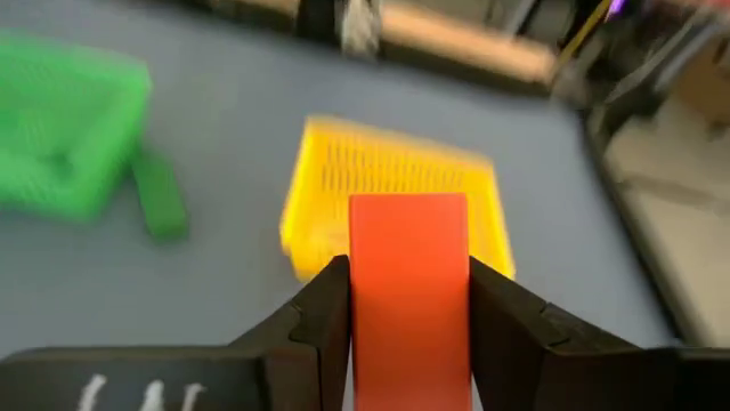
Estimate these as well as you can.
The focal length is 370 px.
Along the camera's viewing axis, the salmon block at pixel 407,290 is nine centimetres out.
The distance between the lens and the point at 615,231 is thirty-eight centimetres.
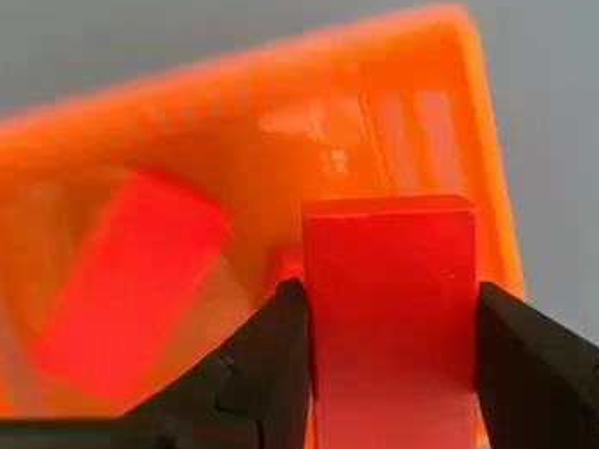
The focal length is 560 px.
Along the camera's viewing axis, the point at 579,437 is six centimetres out.
The distance between the lens and the point at 543,209 is twenty centimetres.
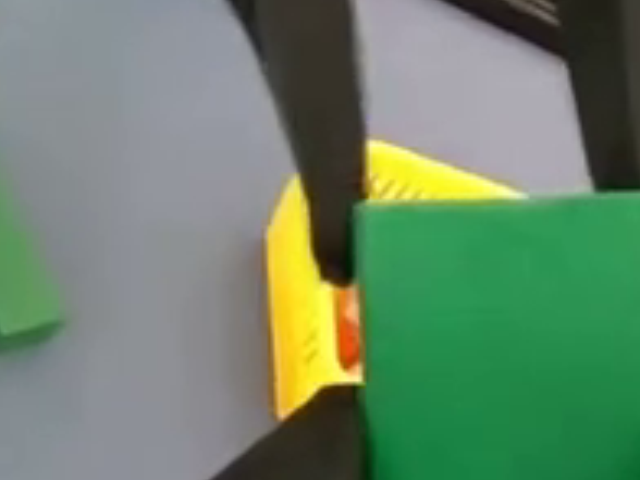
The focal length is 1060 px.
Along the camera's viewing axis, the point at 11,161 is thirty-eight centimetres out.
The distance between the lens and the point at 302,44 is eleven centimetres.
